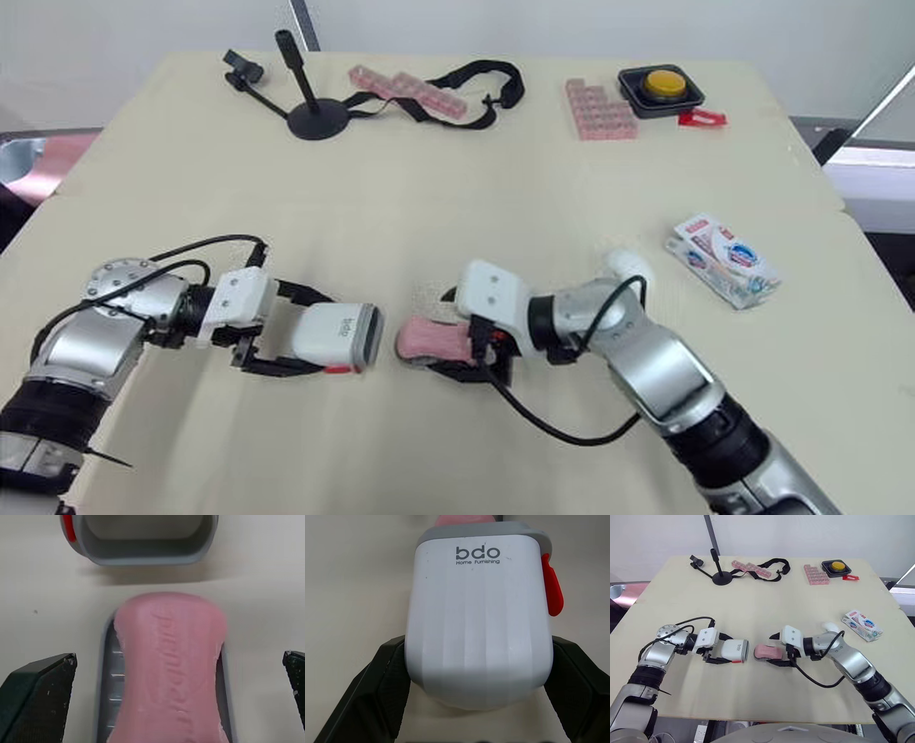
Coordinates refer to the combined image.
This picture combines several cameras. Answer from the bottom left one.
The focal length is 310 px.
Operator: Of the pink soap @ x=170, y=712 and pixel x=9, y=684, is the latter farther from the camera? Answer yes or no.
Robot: No.
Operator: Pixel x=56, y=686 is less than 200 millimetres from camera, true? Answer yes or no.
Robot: Yes.
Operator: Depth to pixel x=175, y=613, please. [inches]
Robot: I'd estimate 4.8 inches.
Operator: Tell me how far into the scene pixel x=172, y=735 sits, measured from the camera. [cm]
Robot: It's about 9.0 centimetres away.
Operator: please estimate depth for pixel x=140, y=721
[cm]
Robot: Close to 9.4 centimetres.
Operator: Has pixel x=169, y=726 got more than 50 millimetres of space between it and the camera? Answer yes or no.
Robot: Yes.
